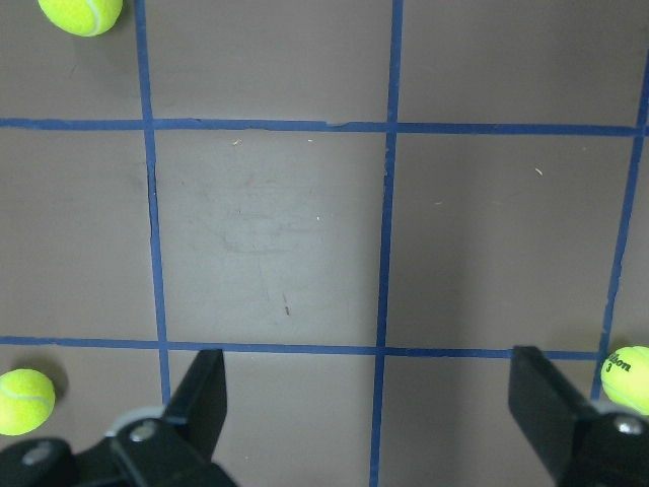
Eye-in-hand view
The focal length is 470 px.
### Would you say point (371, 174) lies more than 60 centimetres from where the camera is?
no

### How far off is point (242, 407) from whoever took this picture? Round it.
roughly 54 centimetres

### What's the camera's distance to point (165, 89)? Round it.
roughly 46 centimetres

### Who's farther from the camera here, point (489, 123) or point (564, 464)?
point (489, 123)

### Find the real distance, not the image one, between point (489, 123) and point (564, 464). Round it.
roughly 40 centimetres

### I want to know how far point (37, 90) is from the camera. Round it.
roughly 46 centimetres

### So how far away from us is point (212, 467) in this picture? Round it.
roughly 8 centimetres

